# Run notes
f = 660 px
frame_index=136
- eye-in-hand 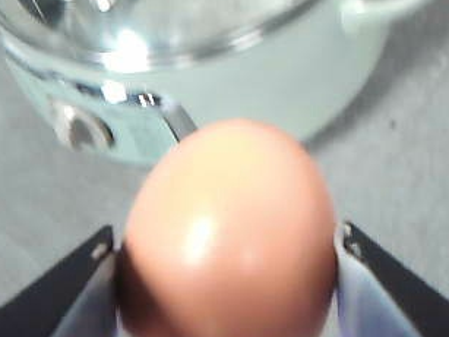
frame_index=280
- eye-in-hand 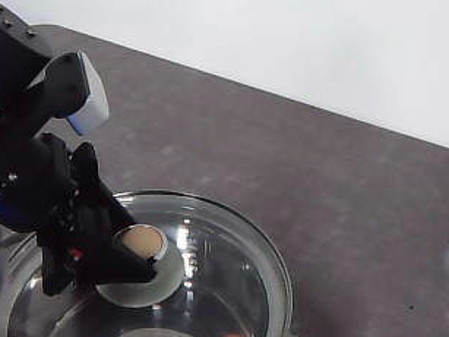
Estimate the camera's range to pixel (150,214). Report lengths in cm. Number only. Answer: 59.9
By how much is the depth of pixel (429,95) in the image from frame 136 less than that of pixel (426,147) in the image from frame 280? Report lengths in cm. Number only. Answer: 46.9
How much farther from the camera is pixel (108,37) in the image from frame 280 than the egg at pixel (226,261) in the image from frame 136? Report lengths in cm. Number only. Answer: 97.9
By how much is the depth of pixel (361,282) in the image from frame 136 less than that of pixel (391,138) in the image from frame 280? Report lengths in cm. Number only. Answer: 80.2
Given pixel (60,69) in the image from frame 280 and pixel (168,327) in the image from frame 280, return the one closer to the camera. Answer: pixel (60,69) in the image from frame 280
